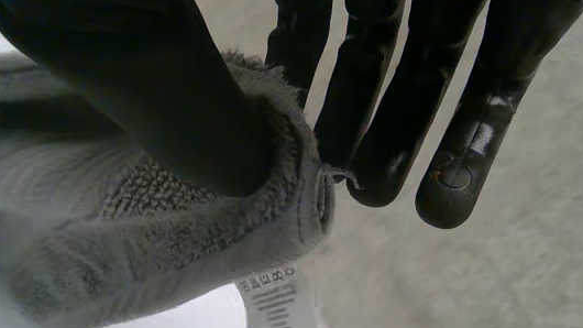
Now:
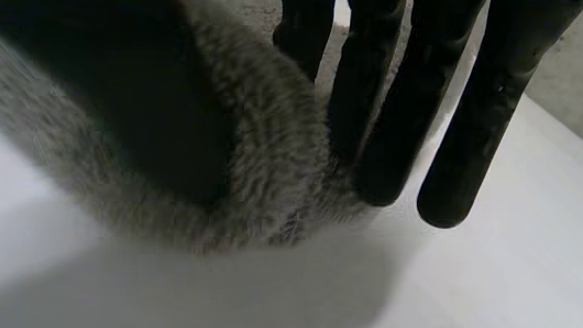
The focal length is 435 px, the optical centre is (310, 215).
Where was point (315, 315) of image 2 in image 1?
out of view
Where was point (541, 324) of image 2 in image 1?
out of view
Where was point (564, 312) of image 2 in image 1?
out of view
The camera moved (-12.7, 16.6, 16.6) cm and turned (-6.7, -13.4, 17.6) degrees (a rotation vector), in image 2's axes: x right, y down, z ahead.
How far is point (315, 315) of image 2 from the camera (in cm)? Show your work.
Match in image 1: out of view, so can't triangulate
Estimated depth ≈ 13.5 cm
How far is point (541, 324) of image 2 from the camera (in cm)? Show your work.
Match in image 1: out of view, so can't triangulate
Estimated depth ≈ 19.4 cm
